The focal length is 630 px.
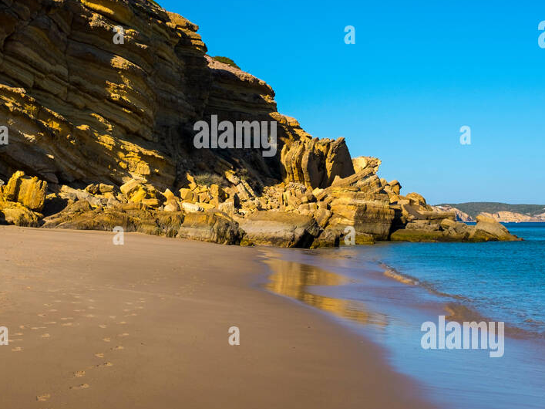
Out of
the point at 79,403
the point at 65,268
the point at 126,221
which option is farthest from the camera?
the point at 126,221

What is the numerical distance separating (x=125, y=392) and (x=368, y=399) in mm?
2136

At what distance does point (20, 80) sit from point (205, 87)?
22768 millimetres

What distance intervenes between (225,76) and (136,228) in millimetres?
32411

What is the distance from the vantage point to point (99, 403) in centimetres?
466

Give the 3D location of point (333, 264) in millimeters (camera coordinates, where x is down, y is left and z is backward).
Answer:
(2117, -2149, -22810)

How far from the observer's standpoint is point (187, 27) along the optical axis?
51.5 metres

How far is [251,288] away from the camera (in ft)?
43.4

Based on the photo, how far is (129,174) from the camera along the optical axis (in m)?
33.6

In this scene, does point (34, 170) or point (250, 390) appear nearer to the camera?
point (250, 390)

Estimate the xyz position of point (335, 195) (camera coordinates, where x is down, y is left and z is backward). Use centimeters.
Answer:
(-69, -468, -4749)

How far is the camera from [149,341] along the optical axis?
22.6 feet

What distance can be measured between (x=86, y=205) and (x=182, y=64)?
24527mm

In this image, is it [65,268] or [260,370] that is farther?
[65,268]

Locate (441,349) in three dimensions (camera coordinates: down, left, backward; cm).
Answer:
(190, -220, -852)

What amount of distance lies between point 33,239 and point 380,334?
10923 millimetres

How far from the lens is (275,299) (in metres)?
11.9

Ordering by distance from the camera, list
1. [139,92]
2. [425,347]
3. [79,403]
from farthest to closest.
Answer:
[139,92] > [425,347] > [79,403]

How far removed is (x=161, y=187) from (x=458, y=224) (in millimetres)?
27566

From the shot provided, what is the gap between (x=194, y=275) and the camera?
46.5 ft

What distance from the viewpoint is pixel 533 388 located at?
6.75 m

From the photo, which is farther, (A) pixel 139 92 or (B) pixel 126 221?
(A) pixel 139 92

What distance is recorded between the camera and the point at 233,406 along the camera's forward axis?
5036 mm
